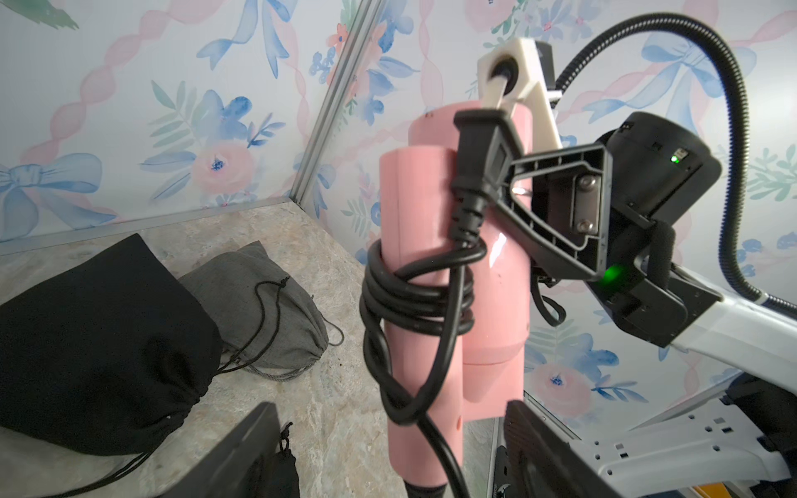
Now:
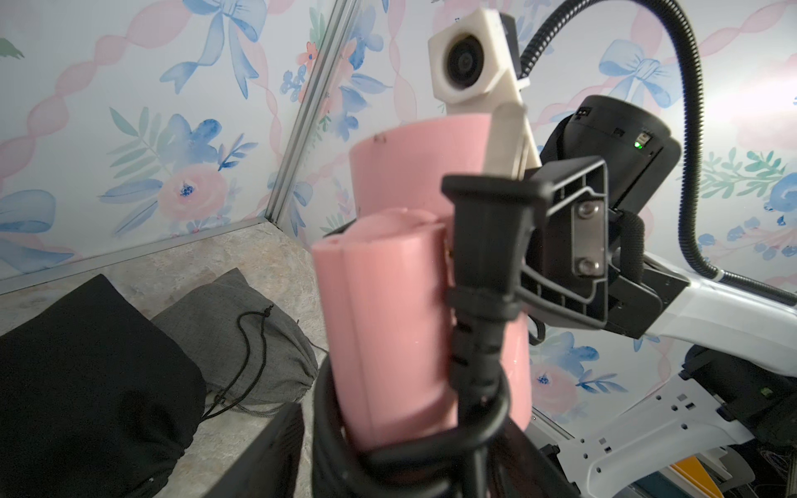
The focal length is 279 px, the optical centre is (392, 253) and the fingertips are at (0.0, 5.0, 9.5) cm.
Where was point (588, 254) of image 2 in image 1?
[585, 217]
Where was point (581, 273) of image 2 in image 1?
[579, 231]
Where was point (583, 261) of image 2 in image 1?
[581, 222]
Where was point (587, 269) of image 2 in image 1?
[583, 228]
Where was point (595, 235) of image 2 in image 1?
[592, 204]
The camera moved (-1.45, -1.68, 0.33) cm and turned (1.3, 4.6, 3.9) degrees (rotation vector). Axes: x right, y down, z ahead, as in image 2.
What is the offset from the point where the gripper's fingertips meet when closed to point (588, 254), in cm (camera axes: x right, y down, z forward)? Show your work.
In image 1: (585, 217)
Lens distortion: small
Corrected for the turn = (585, 217) rotated by (-1.3, -4.6, -3.9) degrees = (551, 213)
Shift in y = 213 - 254 = -41 px
Pixels from centre = 213 - 253 = -40 px
Depth = (focal length * move down - pixels from centre * move ahead) / shift = (279 * (-1.68) - (-40) * 0.33) / (-41) = (-468.72 - (-13.2)) / (-41) = -455.52 / (-41) = 11.1 cm
Right of the camera = (x - centre x) * depth / focal length = (588 - 392) * 11.1 / 279 = 7.8 cm
Down from the camera = (y - centre y) * depth / focal length = (254 - 253) * 11.1 / 279 = 0.0 cm
From the fingertips = (right, down, depth) - fingertips = (7.8, 0.0, 11.1) - (0.0, 5.0, 9.5) = (7.8, -5.0, 1.6) cm
Would the fingertips close on that exact spot? no
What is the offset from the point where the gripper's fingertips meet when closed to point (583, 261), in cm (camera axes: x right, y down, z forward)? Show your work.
In image 1: (581, 222)
Lens distortion: small
Corrected for the turn = (581, 222) rotated by (-1.3, -4.6, -3.9) degrees = (547, 218)
Shift in y = 218 - 261 = -43 px
Pixels from centre = 218 - 253 = -35 px
Depth = (focal length * move down - pixels from centre * move ahead) / shift = (279 * (-1.68) - (-35) * 0.33) / (-43) = (-468.72 - (-11.55)) / (-43) = -457.17 / (-43) = 10.6 cm
Right of the camera = (x - centre x) * depth / focal length = (583 - 392) * 10.6 / 279 = 7.3 cm
Down from the camera = (y - centre y) * depth / focal length = (261 - 253) * 10.6 / 279 = 0.3 cm
From the fingertips = (right, down, depth) - fingertips = (7.3, 0.3, 10.6) - (0.0, 5.0, 9.5) = (7.3, -4.7, 1.1) cm
Would the fingertips close on that exact spot? no
